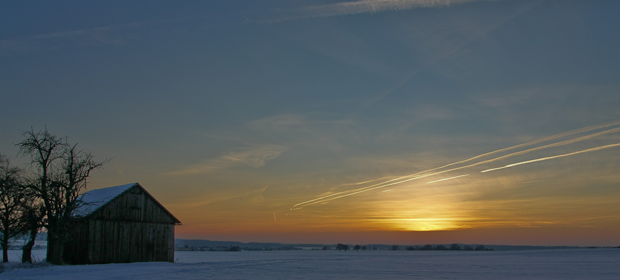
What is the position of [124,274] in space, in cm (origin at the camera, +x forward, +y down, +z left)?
(2994, 888, 1222)

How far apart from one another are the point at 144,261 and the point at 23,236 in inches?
472

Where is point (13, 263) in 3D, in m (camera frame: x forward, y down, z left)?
(37.77, 10.21, 24.55)

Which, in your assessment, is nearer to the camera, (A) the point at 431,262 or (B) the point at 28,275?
(B) the point at 28,275

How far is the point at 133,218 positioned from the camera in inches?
1738

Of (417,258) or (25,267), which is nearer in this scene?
(25,267)

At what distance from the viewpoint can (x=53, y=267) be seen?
117ft

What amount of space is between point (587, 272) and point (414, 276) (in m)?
14.2

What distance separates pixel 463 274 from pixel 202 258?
55.9 metres

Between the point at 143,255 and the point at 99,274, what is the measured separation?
14560 mm

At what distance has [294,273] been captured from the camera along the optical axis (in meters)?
33.8

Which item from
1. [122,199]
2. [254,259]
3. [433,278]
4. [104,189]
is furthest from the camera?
[254,259]

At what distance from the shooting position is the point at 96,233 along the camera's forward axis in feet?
135

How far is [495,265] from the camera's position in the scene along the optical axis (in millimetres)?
46670

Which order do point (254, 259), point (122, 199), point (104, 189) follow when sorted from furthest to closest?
point (254, 259)
point (104, 189)
point (122, 199)

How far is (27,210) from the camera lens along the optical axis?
4132 centimetres

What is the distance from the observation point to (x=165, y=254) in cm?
4660

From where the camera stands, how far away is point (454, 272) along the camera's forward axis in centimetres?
3428

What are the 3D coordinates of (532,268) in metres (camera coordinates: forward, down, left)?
(40.53, 11.61, -20.18)

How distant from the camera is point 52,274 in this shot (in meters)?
30.7

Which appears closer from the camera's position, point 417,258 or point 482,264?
point 482,264

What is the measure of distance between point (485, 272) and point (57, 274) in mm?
30809

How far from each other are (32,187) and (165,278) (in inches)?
780
